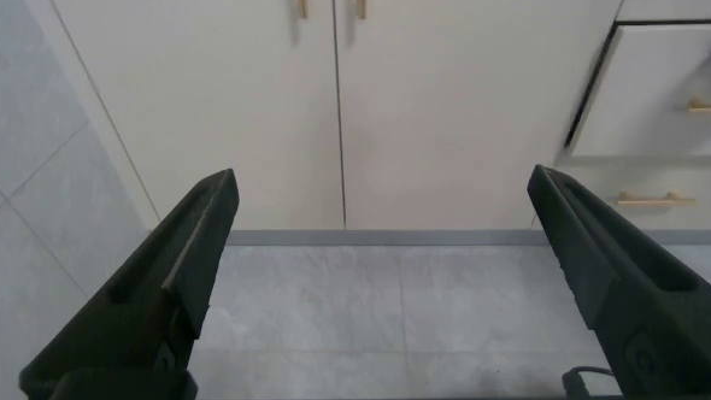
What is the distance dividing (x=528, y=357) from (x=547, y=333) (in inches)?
3.02

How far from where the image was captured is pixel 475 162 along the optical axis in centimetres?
76.6

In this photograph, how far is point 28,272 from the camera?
1.795 ft

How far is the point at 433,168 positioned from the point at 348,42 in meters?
0.300

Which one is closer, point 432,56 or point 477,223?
point 432,56

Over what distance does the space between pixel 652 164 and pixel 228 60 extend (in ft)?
2.731

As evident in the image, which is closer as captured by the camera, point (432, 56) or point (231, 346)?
point (432, 56)

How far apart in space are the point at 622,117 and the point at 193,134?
2.571ft

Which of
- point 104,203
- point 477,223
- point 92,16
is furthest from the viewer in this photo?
point 477,223

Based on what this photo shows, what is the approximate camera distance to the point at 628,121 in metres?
0.702

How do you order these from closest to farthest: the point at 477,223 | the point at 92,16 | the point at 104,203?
1. the point at 92,16
2. the point at 104,203
3. the point at 477,223

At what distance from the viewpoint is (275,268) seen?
0.956 m

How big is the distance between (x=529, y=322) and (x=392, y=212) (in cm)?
38.8

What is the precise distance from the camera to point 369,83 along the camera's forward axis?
25.50 inches

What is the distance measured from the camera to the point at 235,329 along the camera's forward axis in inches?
33.44

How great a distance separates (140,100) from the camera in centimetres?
65.9

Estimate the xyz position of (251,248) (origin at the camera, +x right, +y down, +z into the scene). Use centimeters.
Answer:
(-26.6, 12.3, 99.5)

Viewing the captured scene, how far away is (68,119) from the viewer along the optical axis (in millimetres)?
624

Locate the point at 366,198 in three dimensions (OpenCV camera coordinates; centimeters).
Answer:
(2.5, -0.5, 83.2)

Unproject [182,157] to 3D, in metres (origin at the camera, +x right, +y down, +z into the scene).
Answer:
(-0.331, -0.083, 0.743)

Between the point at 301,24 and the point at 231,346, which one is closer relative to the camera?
the point at 301,24

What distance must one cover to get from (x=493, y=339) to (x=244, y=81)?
711 millimetres

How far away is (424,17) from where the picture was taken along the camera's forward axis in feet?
1.882
